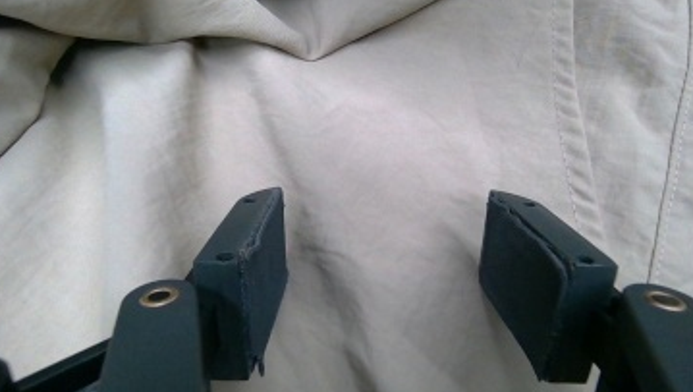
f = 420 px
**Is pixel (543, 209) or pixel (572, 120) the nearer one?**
pixel (543, 209)

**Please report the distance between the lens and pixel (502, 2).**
about 155 mm

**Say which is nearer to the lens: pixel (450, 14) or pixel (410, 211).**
pixel (410, 211)

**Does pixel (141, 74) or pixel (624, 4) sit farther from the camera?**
pixel (624, 4)

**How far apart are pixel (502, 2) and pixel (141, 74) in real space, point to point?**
about 127 mm

